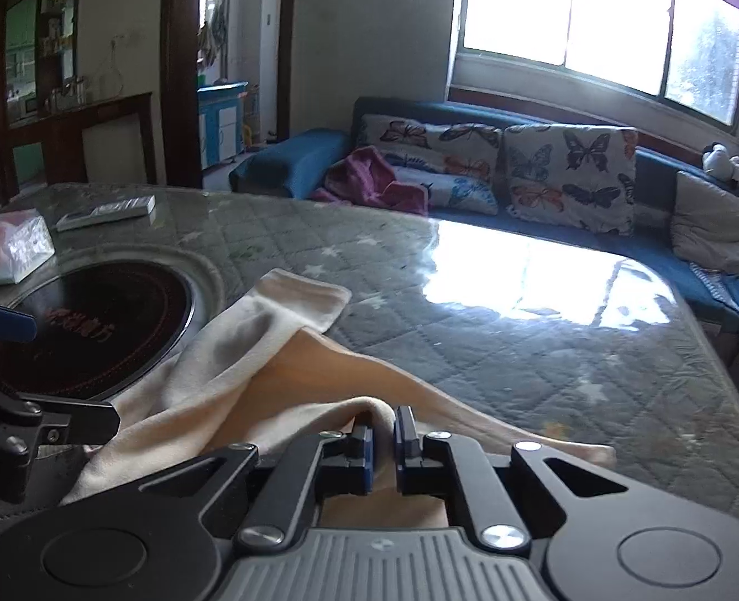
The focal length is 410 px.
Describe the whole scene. A gripper holds part of a beige cloth lying on a table with a shiny, quilted-looking grey cover, and a dark round panel is set into the table on the left. Behind the table is a blue sofa with butterfly-patterned cushions and a purplish-red cloth, beneath a bright window. On the left, a doorway leads to another room with a blue and white cabinet.
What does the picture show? A robotic gripper is pinching a beige cloth on a covered table, with a blue sofa and a window in the background.
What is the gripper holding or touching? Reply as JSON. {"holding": "beige cloth"}
depth from camera for the spot at pixel (109, 570)
Give it in meters. 0.041 m
